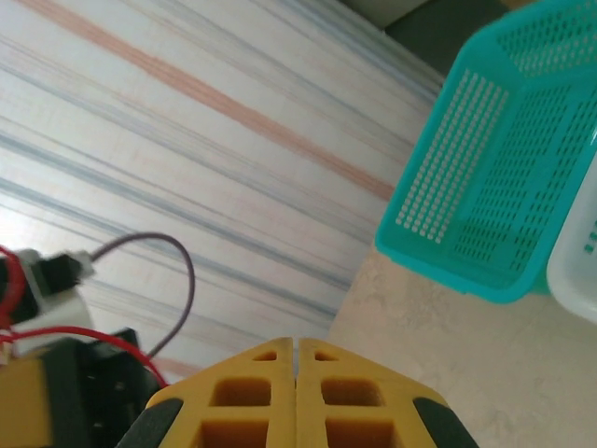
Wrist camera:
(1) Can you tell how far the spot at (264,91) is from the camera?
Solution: Its depth is about 71.0cm.
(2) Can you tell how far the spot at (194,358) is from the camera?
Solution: Its depth is about 76.7cm.
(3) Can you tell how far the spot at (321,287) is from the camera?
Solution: Its depth is about 81.6cm.
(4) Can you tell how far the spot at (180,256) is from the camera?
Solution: Its depth is about 72.2cm.
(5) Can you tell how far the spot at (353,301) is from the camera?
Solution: Its depth is about 72.8cm.
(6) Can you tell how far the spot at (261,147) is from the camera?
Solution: Its depth is about 72.9cm.
